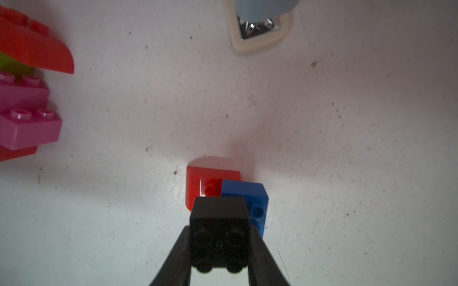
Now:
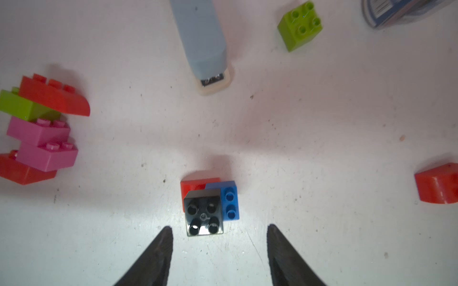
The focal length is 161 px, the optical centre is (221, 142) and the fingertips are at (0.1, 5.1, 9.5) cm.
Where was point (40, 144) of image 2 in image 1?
[2, 109]
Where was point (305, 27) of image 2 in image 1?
out of view
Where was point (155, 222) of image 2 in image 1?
[162, 220]
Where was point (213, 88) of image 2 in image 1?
[257, 43]
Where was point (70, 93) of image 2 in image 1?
[42, 34]
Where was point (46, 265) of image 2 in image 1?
[37, 249]
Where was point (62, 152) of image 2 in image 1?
[36, 123]
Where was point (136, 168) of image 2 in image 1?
[139, 152]
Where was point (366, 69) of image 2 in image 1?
out of view
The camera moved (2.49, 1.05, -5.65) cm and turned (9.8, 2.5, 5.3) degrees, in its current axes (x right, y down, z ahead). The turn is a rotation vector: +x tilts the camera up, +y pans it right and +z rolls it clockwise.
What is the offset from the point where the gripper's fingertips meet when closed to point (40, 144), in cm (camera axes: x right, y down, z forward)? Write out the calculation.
Same point in image 1: (2, 109)
Lens distortion: small
Without the rotation = (2, 109) rotated by (-9.8, -2.5, -5.3) degrees = (-18, 157)
Parallax in x = -18 − 40 = -58 px
Pixels from centre = -18 − 221 = -239 px
Depth = (focal length × move right − pixels from centre × move ahead) ÷ parallax = (161 × 2.49 − (-239) × (-5.65)) ÷ (-58) = (400.89 − 1350.35) ÷ (-58) = -949.46 ÷ (-58) = 16.4 cm
Right of the camera ≈ -18.6 cm
Down from the camera ≈ 0.1 cm
From the fingertips = (right, down, depth) − fingertips = (-18.6, 0.1, 16.4) − (0.1, 5.1, 9.5) = (-18.7, -5.0, 6.9) cm
Would the fingertips close on that exact spot? no
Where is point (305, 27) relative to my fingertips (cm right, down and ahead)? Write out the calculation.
Same point in image 1: out of view, so can't triangulate
Depth by eye ≈ 16.7 cm
Right of the camera ≈ 8.7 cm
Down from the camera ≈ -11.2 cm
From the fingertips = (right, down, depth) − fingertips = (8.7, -11.2, 16.7) − (0.1, 5.1, 9.5) = (8.6, -16.3, 7.2) cm
Would the fingertips close on that exact spot? no
